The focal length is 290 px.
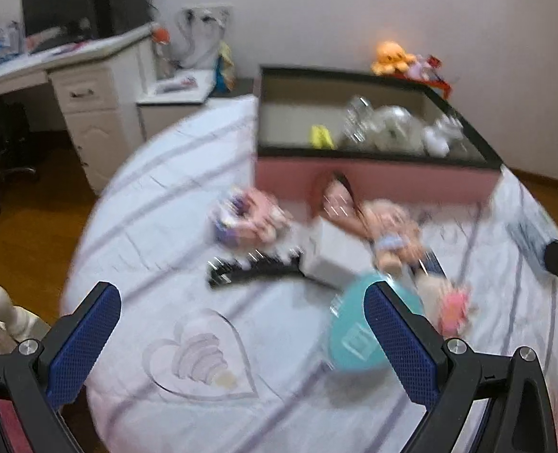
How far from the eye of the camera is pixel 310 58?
50.51 inches

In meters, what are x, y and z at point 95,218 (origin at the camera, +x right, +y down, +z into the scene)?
(-0.177, -0.005, 0.246)

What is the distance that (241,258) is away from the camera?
0.23 metres

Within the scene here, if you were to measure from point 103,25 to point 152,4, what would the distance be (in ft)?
1.19

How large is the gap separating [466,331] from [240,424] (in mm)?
178

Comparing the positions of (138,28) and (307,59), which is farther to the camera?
(307,59)

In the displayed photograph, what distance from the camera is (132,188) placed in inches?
10.83

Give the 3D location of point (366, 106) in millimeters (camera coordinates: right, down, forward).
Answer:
(116, -150, 342)

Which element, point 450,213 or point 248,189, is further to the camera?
point 450,213

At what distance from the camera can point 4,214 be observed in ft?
3.62

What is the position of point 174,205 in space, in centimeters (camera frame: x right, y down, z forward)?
(-9.8, -1.9, 26.2)

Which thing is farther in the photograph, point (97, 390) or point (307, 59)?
point (307, 59)

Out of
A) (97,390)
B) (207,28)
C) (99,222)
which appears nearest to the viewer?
(97,390)

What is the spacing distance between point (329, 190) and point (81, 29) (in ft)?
5.27

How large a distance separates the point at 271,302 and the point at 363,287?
0.07 m

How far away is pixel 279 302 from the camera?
0.20 m

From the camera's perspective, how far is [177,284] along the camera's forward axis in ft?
0.67

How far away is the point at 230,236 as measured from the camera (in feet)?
0.76

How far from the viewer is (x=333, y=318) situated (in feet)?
0.55

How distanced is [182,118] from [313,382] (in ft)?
3.93

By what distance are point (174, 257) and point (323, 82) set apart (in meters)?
0.35

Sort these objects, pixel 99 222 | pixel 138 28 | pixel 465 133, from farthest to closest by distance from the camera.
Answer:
pixel 138 28 → pixel 465 133 → pixel 99 222

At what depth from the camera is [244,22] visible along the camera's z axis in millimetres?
1154
